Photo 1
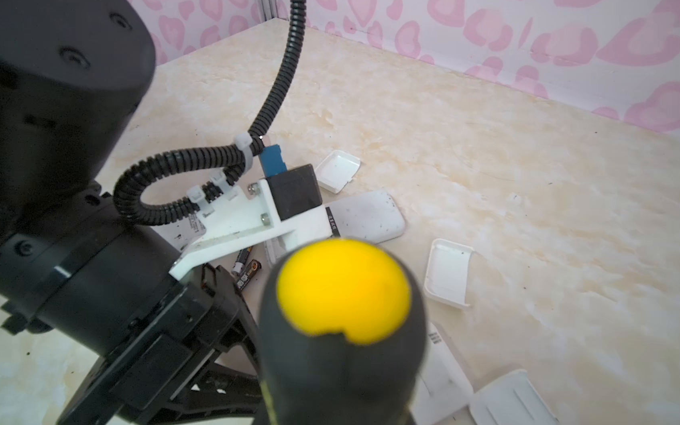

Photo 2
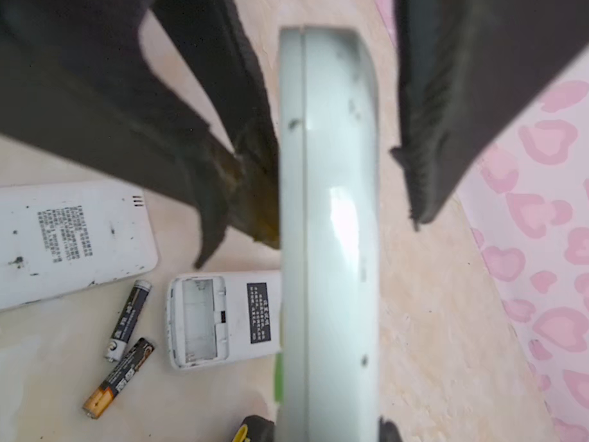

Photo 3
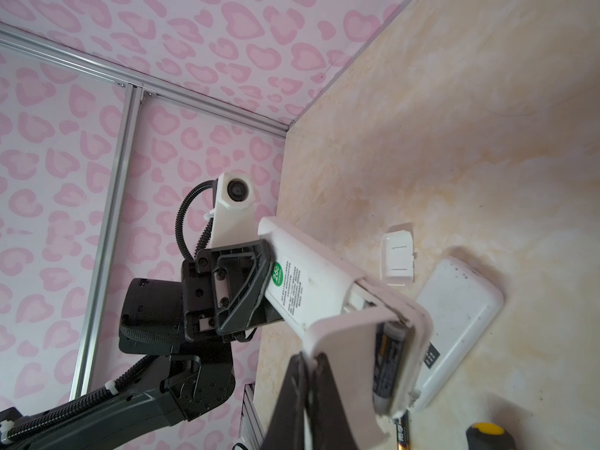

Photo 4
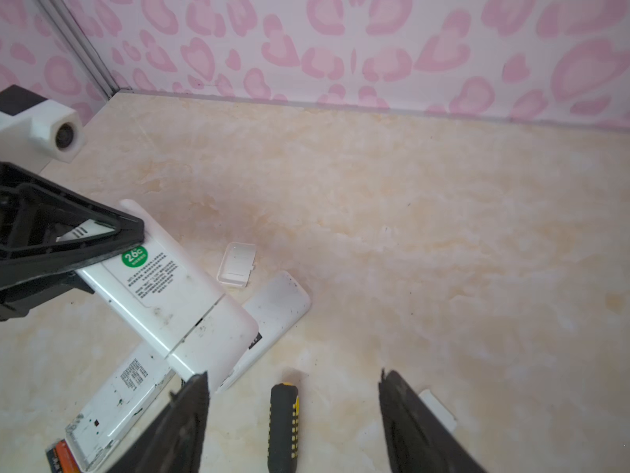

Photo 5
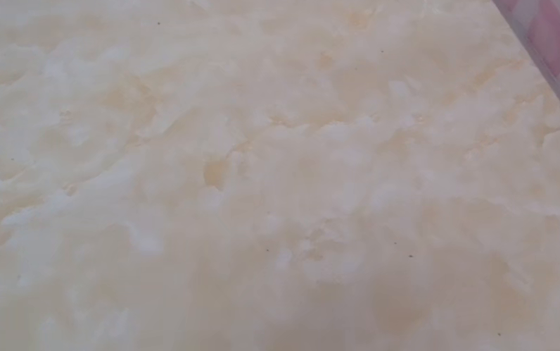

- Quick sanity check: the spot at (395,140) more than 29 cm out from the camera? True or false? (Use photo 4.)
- true
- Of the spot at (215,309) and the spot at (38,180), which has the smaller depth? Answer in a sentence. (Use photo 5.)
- The spot at (215,309) is the nearer one.
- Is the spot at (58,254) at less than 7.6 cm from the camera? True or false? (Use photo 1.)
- false
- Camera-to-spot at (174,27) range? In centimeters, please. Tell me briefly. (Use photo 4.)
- Roughly 47 cm from the viewpoint.
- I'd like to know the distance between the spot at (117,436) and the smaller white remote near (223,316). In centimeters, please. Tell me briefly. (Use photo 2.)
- Somewhere around 8 cm.
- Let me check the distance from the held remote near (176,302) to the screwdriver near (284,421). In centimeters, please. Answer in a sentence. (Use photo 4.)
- It's about 14 cm.
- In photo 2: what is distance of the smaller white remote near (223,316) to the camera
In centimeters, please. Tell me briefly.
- 28 cm or so.
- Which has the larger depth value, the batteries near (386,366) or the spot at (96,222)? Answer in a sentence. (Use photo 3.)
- The spot at (96,222), it's more distant.
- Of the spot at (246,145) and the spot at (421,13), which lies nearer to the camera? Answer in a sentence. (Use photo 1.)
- The closer one is the spot at (246,145).
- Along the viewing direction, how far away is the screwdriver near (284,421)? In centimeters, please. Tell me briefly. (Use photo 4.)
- Around 23 cm.
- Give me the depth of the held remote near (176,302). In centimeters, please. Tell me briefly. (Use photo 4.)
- Somewhere near 16 cm.
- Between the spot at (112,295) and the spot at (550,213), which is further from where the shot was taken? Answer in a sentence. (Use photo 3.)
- That would be the spot at (112,295).
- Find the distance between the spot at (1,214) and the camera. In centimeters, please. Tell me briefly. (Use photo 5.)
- Roughly 27 cm from the viewpoint.
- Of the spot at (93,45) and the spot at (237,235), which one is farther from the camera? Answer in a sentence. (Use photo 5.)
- That would be the spot at (93,45).
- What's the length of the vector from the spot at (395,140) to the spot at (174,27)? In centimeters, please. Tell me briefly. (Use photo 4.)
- Best guess: 45 cm.
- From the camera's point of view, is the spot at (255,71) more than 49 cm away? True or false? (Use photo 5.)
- false
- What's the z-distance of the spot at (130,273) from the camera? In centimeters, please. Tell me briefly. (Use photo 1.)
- Estimated at 11 cm.
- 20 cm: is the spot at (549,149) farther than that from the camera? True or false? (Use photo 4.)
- true
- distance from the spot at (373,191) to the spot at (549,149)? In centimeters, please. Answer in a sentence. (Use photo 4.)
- The distance is about 24 cm.
